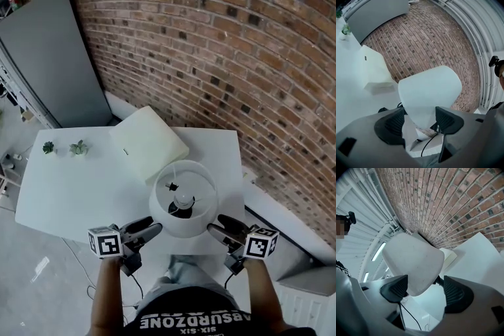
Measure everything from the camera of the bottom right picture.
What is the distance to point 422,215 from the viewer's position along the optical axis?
0.679 metres

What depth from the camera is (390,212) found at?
1.257m

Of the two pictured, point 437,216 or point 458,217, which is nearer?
point 458,217

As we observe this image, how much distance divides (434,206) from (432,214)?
0.435 feet

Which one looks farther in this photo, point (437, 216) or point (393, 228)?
point (393, 228)

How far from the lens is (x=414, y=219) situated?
985mm

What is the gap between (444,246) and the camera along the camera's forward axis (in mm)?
1026

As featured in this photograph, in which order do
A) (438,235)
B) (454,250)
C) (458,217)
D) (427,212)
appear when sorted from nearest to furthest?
1. (458,217)
2. (454,250)
3. (427,212)
4. (438,235)

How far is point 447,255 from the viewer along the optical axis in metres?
0.387

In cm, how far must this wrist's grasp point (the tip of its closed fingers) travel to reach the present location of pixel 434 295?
32.3

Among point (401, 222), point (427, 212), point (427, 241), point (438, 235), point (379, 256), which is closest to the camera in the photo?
point (427, 212)

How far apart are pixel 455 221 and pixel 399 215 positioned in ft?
5.855

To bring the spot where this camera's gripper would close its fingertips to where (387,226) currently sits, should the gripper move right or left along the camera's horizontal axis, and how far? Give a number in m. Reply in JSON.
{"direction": "left", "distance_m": 1.492}

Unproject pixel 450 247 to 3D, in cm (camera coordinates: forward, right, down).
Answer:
(87.4, 59.8, -8.8)

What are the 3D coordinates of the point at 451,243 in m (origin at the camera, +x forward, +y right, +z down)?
(0.736, 0.540, -0.143)

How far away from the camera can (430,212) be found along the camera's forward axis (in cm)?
53.0

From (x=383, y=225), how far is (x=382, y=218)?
785 millimetres

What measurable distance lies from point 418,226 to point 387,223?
1.308 m

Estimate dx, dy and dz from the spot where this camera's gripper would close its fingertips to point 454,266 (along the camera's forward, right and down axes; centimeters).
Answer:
(20.5, 25.5, 5.3)

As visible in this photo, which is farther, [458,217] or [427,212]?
[427,212]

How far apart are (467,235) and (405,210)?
120.8cm

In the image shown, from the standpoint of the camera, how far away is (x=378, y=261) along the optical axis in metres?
3.620

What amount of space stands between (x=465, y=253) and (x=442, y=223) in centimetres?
46.6

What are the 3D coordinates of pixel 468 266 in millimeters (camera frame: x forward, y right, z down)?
(197, 273, 86)

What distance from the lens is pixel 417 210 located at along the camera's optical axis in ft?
2.135

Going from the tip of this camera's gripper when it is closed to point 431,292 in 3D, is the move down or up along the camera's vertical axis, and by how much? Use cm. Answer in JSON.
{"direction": "down", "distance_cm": 26.8}

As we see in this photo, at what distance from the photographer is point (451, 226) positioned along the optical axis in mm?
477
